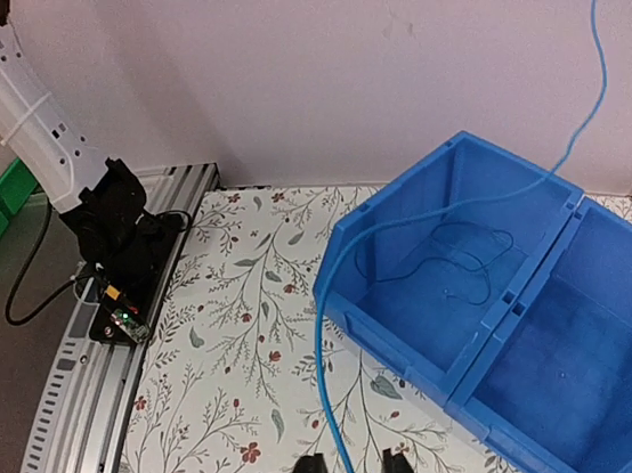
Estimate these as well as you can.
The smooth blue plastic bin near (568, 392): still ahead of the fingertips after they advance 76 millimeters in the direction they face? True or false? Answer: true
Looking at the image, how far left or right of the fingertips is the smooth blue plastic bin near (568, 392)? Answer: 216 millimeters right
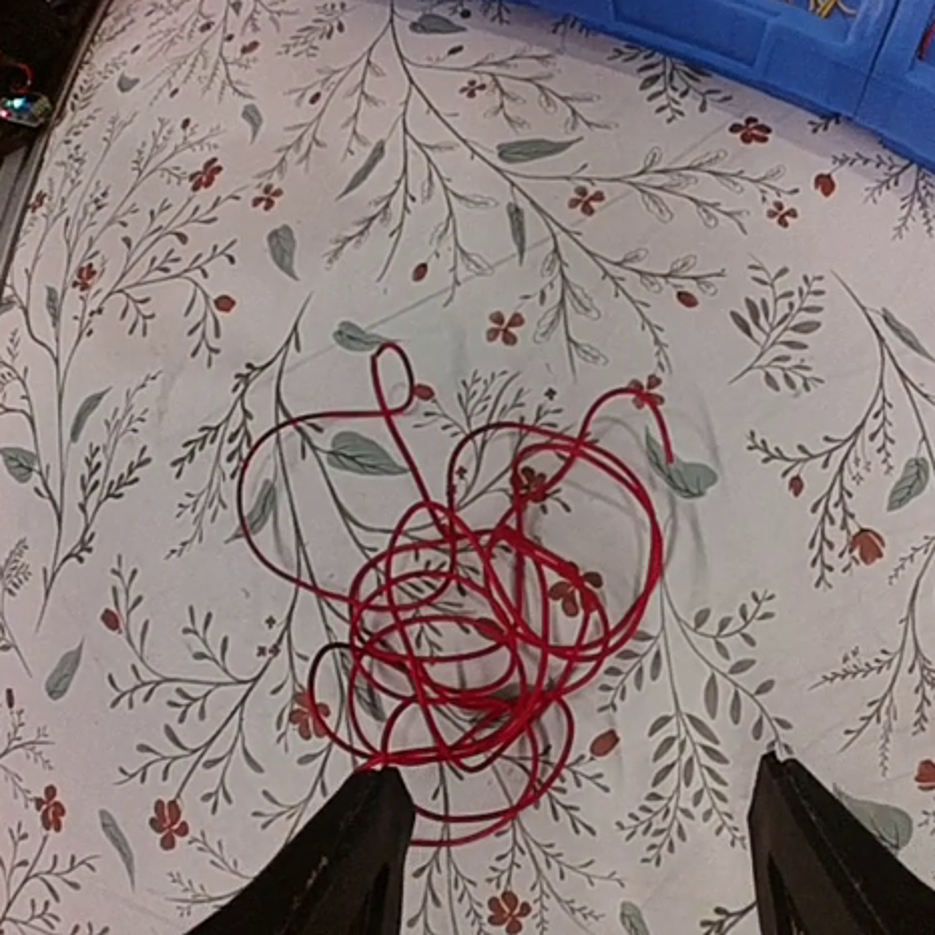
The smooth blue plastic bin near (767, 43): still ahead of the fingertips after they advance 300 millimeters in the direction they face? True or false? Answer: false
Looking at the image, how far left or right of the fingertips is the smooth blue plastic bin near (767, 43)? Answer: 75 millimeters right
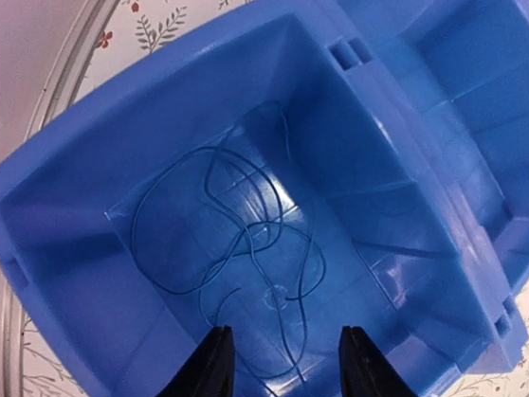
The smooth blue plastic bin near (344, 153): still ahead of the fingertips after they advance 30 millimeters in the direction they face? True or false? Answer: true
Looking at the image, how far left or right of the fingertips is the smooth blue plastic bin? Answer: 26 millimeters right
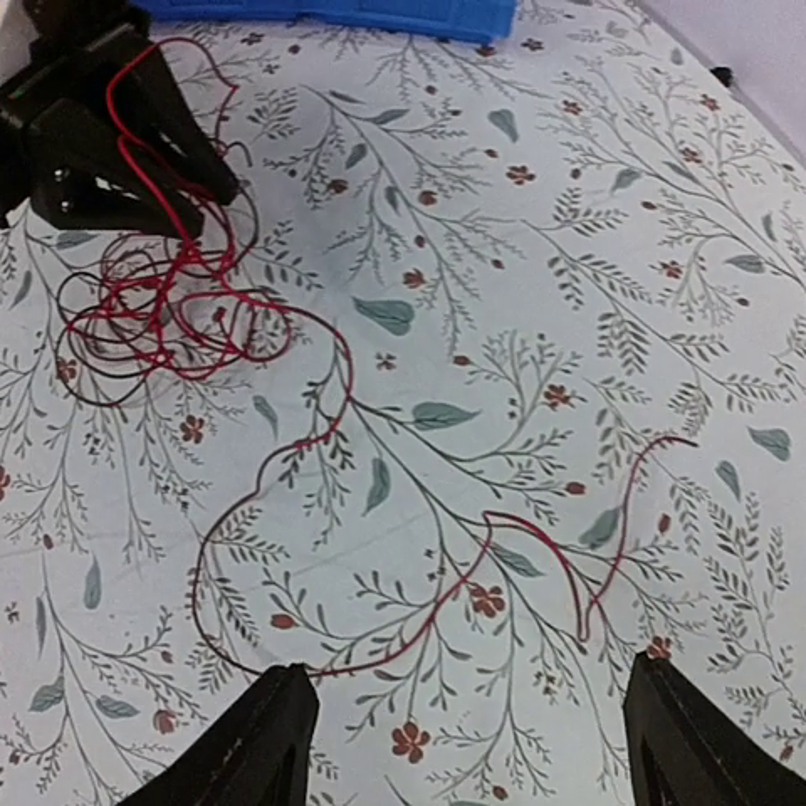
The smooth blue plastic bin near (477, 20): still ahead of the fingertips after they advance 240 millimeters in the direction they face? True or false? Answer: true
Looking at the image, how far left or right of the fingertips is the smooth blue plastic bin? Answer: 13 millimeters right
